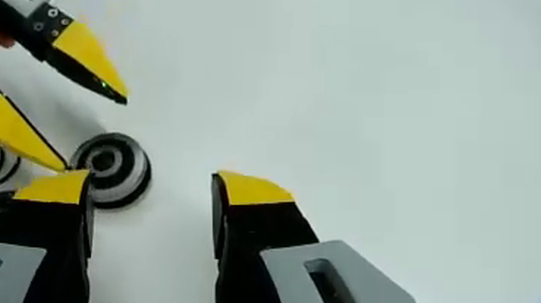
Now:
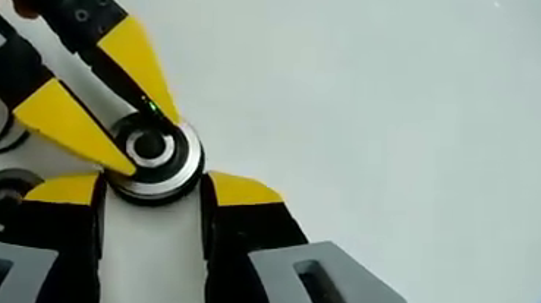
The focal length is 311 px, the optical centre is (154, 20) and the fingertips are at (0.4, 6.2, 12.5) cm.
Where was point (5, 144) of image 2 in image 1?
[1, 175]
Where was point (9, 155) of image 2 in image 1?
[5, 184]
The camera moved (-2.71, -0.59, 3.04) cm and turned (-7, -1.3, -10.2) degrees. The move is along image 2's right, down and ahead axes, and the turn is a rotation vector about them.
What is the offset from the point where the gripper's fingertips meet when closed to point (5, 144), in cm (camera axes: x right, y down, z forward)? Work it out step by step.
In image 1: (1, 175)
Lens distortion: too large to triangulate
Depth by eye ≈ 13.8 cm
Right of the camera ≈ -7.7 cm
Down from the camera ≈ 6.4 cm
Offset = (right, down, depth) - fingertips = (-7.7, 6.4, 13.8) - (0.4, 6.2, 12.5) = (-8.1, 0.2, 1.3) cm
Is that point where the fingertips would close? no
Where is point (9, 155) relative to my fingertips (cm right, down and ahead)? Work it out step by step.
In image 1: (5, 184)
Lens distortion: too large to triangulate
Depth by eye ≈ 13.3 cm
Right of the camera ≈ -7.2 cm
Down from the camera ≈ 6.8 cm
Offset = (right, down, depth) - fingertips = (-7.2, 6.8, 13.3) - (0.4, 6.2, 12.5) = (-7.6, 0.6, 0.8) cm
Is that point where the fingertips would close? no
